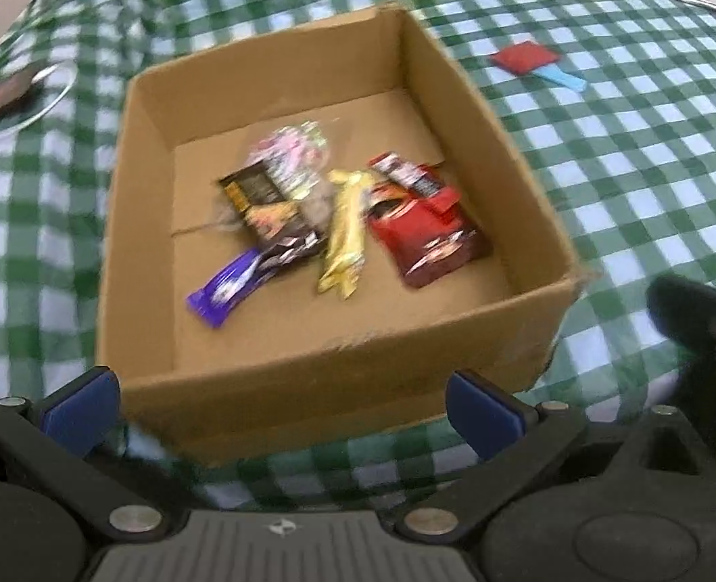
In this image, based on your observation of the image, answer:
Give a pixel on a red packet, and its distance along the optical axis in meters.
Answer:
[435, 238], 0.389 meters

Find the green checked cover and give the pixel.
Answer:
(637, 176)

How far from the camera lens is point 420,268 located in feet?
1.24

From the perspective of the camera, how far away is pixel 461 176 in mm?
419

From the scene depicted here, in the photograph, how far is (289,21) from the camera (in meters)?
0.65

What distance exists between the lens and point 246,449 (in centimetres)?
33.2

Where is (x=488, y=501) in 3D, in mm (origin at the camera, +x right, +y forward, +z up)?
(20, 68, -31)

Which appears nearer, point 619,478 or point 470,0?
point 619,478

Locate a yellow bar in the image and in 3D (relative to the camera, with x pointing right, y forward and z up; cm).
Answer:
(345, 238), at (-1.0, 38.0, 4.0)

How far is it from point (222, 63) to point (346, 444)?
362 mm

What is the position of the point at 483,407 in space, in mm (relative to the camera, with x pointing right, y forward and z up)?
(31, 120, -29)

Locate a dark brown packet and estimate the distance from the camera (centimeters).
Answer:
(255,197), 39.6 centimeters

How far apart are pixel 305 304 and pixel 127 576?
33.3cm

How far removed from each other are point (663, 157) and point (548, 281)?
279 millimetres

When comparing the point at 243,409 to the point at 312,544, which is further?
the point at 243,409

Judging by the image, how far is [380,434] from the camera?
35.3 cm

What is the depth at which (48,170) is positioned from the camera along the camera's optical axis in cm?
37.2

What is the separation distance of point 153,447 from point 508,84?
51.7 centimetres

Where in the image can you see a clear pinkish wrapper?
(292, 146)

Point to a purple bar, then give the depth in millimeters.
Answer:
[231,285], 368 millimeters

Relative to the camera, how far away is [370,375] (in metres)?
0.28

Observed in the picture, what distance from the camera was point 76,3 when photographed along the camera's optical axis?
51.6 cm

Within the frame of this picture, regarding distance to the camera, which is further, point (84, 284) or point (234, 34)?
point (234, 34)
